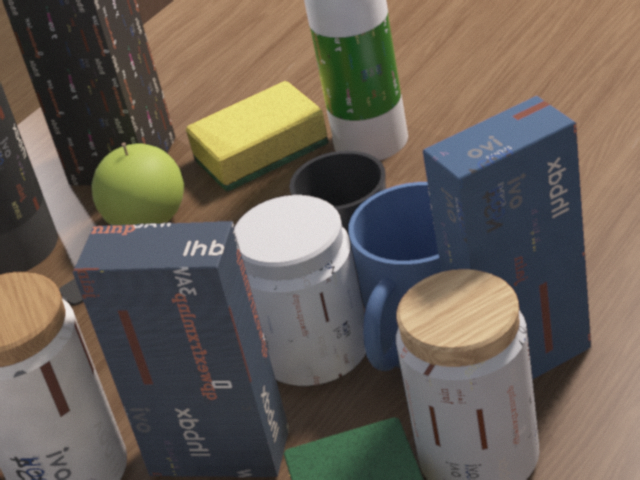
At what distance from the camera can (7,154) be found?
0.986 m

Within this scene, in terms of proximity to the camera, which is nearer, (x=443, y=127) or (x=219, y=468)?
(x=219, y=468)

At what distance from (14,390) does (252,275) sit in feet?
0.531

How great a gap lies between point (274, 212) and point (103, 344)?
0.148 m

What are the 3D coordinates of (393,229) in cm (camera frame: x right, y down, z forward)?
(4.9, -0.7, 90.1)

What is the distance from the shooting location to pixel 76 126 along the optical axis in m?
1.074

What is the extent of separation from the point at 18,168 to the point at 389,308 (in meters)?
0.319

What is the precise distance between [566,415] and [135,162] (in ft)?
1.248

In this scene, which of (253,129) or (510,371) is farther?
(253,129)

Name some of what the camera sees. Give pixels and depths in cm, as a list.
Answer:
- jar (468, 378): 72.3 cm
- box (185, 347): 76.9 cm

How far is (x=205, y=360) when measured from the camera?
2.536 feet

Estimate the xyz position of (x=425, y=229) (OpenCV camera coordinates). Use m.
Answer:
(0.070, -0.007, 0.905)

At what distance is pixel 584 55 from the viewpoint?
113.5 centimetres

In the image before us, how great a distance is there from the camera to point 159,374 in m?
0.787

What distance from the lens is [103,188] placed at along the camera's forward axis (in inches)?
39.93

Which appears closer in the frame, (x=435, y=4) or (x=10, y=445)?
(x=10, y=445)

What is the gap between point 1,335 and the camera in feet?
2.480

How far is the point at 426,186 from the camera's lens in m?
0.881
